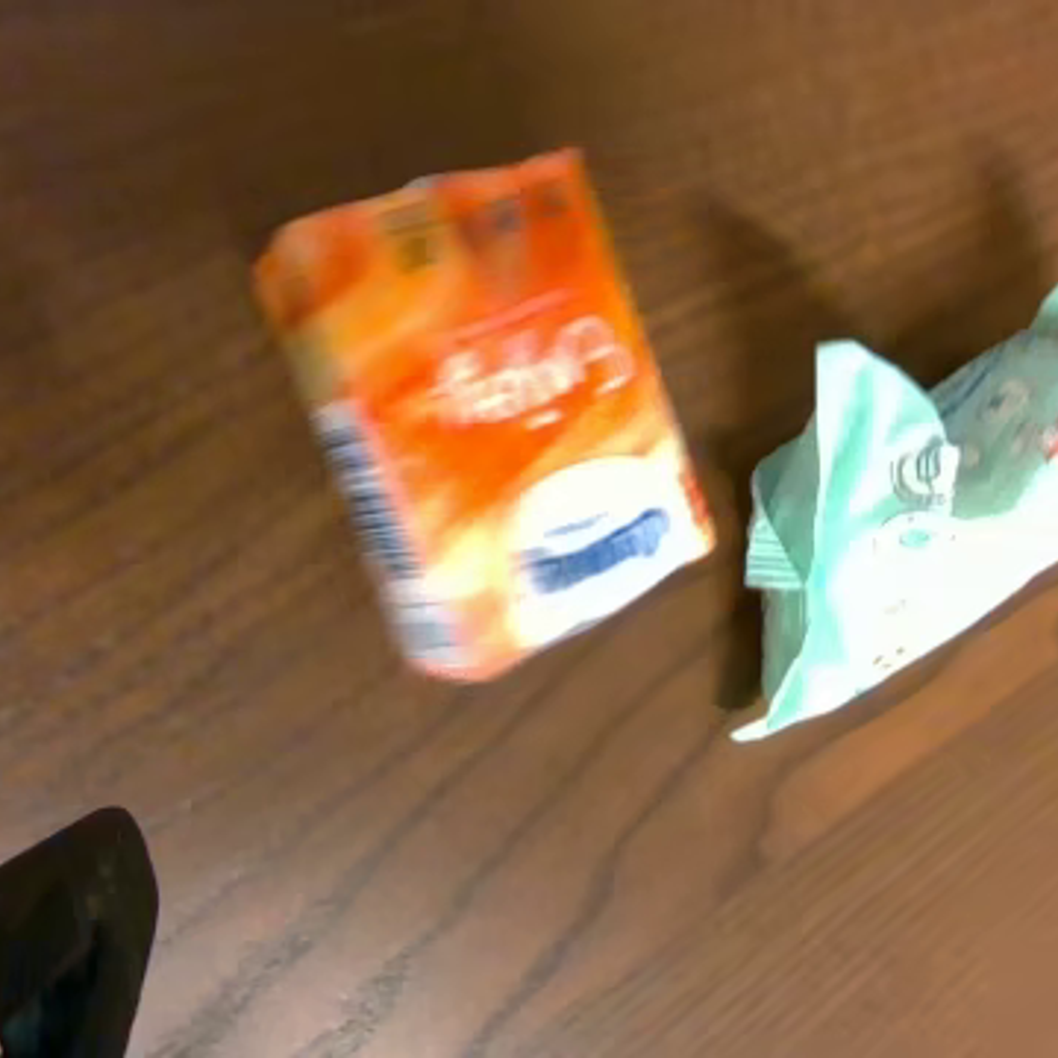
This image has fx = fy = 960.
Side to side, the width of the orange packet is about 57 mm.
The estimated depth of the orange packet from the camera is 151 mm.
